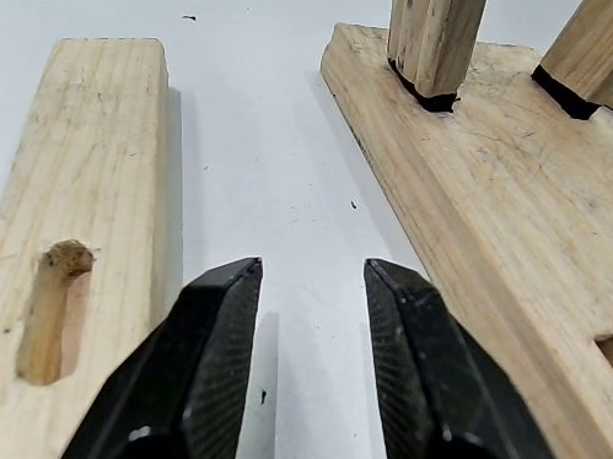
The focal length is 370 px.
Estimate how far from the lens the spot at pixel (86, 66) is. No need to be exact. 5 inches
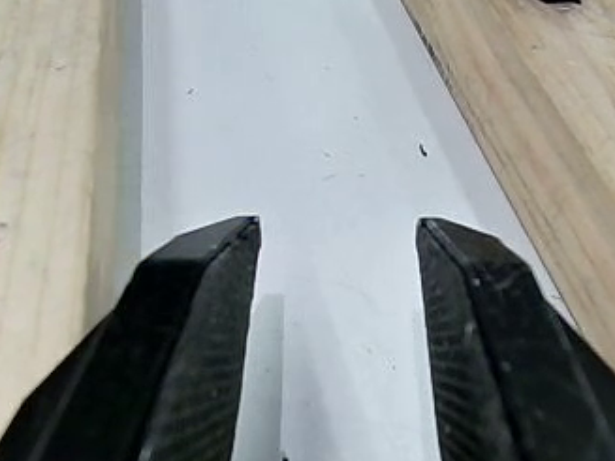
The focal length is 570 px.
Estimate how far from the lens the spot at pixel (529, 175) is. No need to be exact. 5 inches
